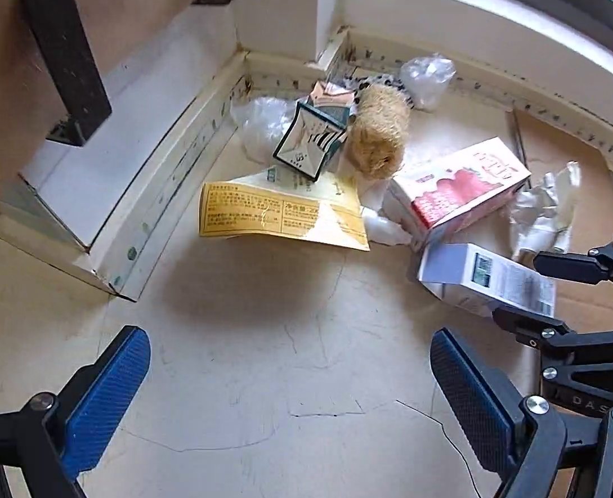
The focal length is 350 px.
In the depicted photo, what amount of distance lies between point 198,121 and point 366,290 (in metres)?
0.197

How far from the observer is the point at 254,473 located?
186mm

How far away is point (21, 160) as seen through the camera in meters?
0.105

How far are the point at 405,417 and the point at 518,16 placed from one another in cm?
42.7

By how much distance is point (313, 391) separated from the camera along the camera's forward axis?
0.695 ft

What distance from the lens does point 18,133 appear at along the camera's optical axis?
9.5 cm

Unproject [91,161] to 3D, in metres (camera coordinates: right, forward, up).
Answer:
(-0.133, 0.182, 0.053)

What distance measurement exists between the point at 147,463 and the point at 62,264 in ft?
0.514

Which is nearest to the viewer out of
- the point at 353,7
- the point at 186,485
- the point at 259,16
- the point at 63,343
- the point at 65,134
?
the point at 65,134

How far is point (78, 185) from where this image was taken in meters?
0.178

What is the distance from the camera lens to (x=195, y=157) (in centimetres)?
28.7

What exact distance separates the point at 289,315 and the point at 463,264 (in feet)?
0.408

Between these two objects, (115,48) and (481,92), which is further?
(481,92)

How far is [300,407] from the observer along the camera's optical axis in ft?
0.679

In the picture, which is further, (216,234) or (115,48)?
(216,234)

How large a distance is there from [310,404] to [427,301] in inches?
4.34

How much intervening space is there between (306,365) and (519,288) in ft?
0.517

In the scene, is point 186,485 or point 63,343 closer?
point 186,485

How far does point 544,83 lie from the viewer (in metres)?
0.318

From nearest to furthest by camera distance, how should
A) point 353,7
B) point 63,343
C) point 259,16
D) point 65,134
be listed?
point 65,134
point 63,343
point 259,16
point 353,7

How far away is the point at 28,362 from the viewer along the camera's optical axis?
20.2 cm

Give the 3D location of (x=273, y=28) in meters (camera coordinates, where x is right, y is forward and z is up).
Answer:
(-0.029, 0.282, 0.209)

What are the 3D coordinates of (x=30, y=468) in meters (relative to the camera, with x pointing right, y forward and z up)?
(-0.055, 0.043, -0.046)
